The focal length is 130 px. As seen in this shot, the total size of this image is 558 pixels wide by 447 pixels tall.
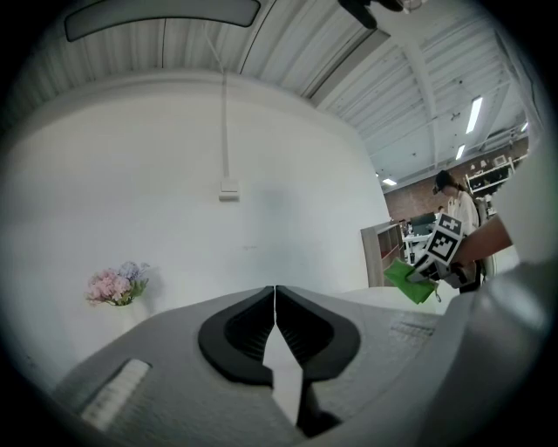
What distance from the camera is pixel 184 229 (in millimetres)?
460

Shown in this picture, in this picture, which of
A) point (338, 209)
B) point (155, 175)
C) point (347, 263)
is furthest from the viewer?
point (338, 209)

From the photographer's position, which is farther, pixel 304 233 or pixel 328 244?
pixel 328 244

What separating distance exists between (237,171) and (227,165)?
60 millimetres

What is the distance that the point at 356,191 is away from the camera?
44.07 inches

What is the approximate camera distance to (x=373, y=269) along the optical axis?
0.904m

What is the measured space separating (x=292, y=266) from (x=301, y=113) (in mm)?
1312

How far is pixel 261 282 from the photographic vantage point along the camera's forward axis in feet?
1.811

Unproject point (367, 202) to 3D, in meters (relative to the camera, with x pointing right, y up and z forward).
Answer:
(0.962, 0.199, 1.200)

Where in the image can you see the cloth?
(406, 285)

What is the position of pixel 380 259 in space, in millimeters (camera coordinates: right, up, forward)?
(835, -305, 857)

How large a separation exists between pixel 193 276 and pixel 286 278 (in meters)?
0.409

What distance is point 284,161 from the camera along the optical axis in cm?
77.4

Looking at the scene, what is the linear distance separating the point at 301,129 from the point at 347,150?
683 mm

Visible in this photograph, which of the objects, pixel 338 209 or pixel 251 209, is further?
pixel 338 209

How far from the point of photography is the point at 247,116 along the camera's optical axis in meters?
0.724

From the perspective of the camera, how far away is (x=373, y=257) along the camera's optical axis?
0.905 metres

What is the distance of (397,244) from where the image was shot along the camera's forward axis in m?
1.131
